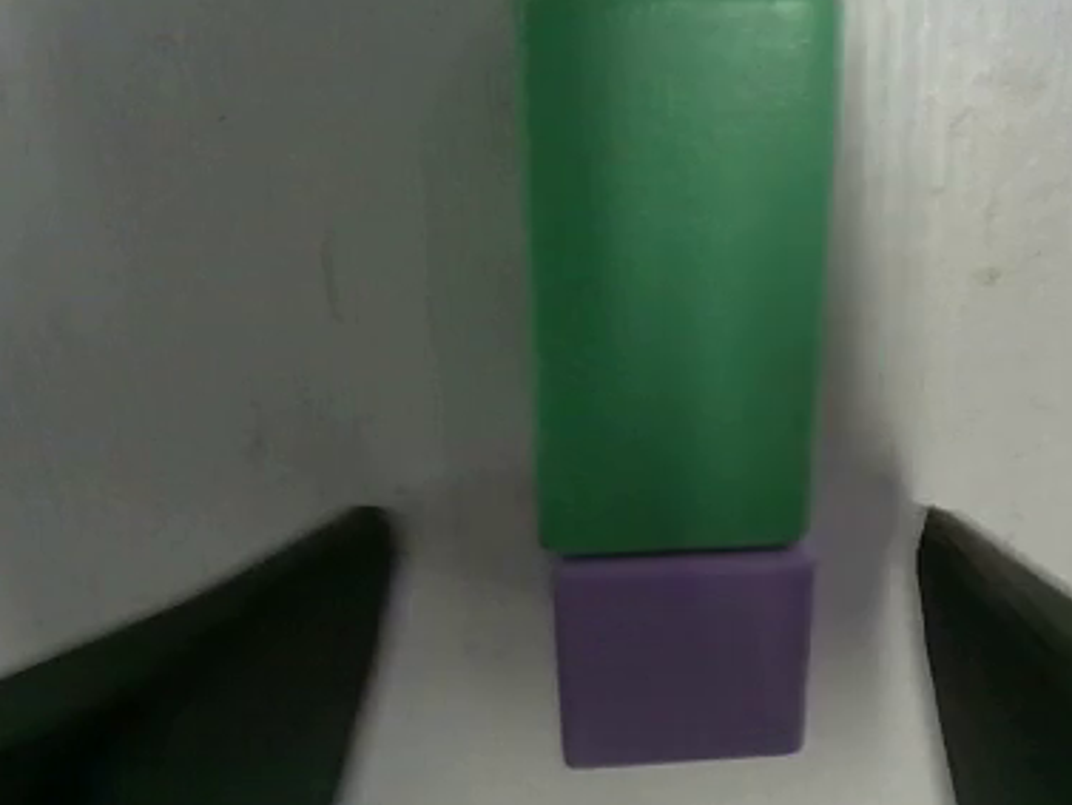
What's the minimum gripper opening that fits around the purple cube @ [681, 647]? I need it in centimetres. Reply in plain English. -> 2.8cm wide.
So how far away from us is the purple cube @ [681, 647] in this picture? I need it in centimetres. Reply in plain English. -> Its depth is about 12.7cm.
